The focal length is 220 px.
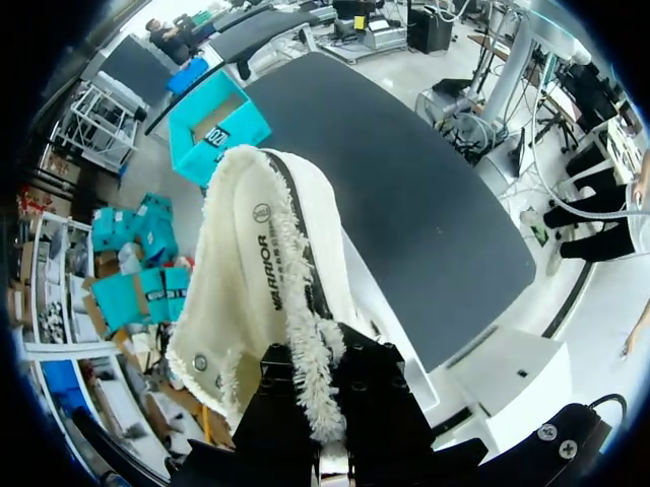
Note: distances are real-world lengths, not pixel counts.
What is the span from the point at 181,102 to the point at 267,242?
911 mm

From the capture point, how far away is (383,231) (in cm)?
47.5

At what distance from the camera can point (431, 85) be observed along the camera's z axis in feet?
4.409

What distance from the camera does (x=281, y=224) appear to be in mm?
97

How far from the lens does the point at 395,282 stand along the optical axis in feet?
1.479

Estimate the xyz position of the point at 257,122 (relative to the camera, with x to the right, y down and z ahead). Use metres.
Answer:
(-0.210, -0.365, 0.512)

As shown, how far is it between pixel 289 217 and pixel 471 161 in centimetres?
142.6

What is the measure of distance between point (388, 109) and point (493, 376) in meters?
1.507

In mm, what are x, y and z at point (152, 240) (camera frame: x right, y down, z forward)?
(-1462, -70, 1315)

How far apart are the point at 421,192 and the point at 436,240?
0.122 meters

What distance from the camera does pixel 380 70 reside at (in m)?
1.455

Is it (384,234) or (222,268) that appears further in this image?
(384,234)

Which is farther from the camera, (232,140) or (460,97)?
(460,97)

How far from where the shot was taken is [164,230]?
1.414 m

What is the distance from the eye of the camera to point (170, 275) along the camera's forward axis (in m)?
1.082

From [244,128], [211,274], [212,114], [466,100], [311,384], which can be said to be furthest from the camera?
[466,100]

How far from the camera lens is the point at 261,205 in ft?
0.362

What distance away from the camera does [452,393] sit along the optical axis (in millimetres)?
948

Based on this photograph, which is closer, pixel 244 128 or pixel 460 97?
pixel 244 128

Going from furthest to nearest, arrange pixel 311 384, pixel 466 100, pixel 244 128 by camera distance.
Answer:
pixel 466 100 → pixel 244 128 → pixel 311 384

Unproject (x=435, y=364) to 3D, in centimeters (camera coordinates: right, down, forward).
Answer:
(23.9, 26.4, 39.9)

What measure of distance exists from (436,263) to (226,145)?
631 mm

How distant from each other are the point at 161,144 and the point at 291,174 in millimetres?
1772
